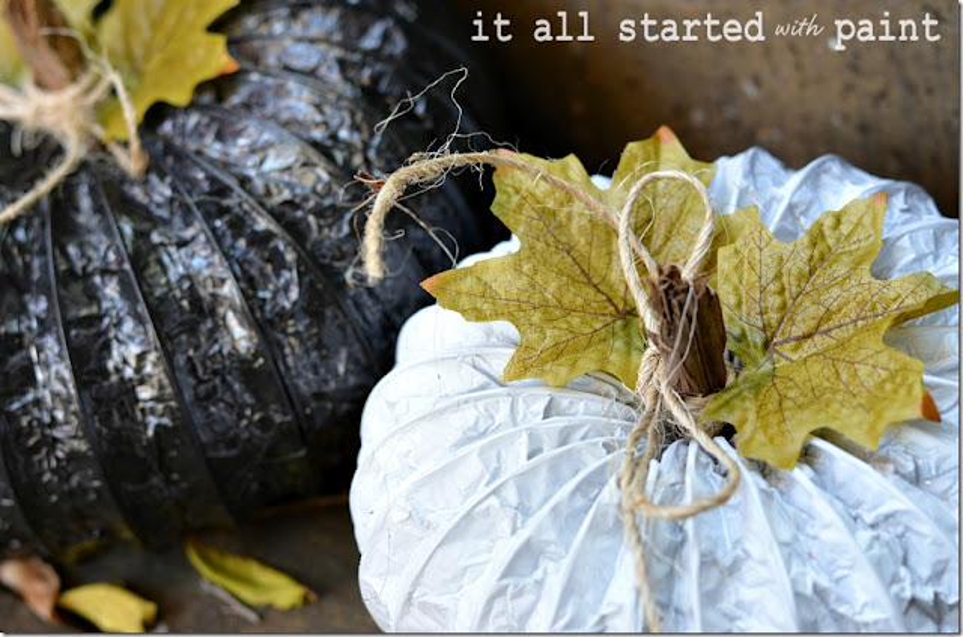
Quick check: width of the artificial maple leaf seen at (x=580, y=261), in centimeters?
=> About 9.0 centimeters
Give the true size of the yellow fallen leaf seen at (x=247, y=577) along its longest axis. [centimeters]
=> About 5.5 centimeters
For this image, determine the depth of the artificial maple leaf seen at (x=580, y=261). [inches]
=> About 18.9 inches
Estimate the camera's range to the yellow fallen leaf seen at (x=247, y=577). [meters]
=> About 0.612 meters
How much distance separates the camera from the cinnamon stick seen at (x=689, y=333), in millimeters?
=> About 440 millimeters
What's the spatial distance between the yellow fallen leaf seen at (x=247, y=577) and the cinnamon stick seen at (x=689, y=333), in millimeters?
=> About 253 millimeters
